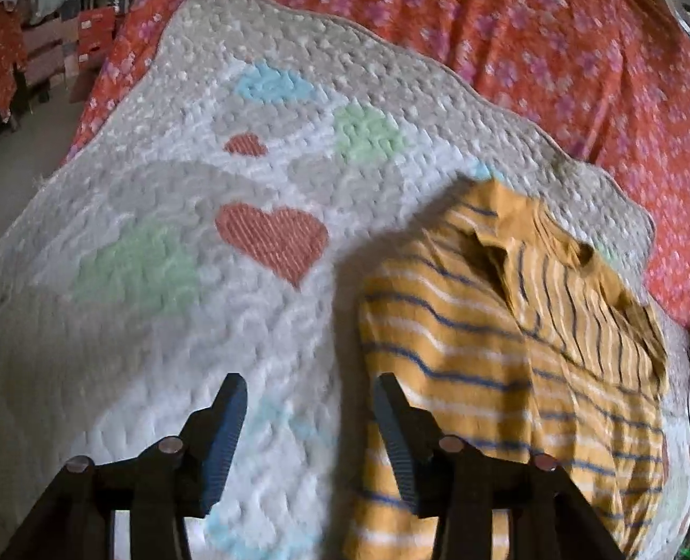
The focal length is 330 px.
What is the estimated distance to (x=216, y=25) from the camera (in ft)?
1.022

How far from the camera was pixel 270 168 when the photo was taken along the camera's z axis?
0.316m

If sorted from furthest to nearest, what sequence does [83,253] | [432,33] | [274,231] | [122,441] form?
[432,33] → [274,231] → [83,253] → [122,441]

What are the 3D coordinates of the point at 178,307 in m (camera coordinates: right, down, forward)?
(-0.104, 0.017, 0.188)

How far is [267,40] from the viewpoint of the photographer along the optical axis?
33.2cm

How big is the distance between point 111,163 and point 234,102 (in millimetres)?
163

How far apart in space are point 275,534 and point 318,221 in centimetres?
25.1

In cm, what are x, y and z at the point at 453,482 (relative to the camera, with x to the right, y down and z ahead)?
(2.6, 4.5, 6.2)

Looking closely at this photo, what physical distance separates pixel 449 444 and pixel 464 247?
251 mm

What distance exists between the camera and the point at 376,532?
137mm

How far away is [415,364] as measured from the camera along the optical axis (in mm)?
198

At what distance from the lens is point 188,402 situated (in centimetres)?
15.5

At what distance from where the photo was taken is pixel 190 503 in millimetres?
56

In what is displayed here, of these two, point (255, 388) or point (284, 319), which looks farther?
point (284, 319)

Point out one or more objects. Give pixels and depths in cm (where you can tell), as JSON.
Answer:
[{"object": "quilted mat", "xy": [186, 234], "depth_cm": 23.1}, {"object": "red floral sheet", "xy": [500, 16]}, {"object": "red heart", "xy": [273, 237], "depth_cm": 26.0}, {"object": "small mustard-yellow sweater", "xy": [500, 363], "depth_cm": 21.0}, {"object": "plain ribbed collar", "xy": [559, 240], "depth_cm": 41.0}]

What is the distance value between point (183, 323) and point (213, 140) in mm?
228

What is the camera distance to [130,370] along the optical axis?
15.1 cm

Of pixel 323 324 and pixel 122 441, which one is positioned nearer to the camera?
pixel 122 441
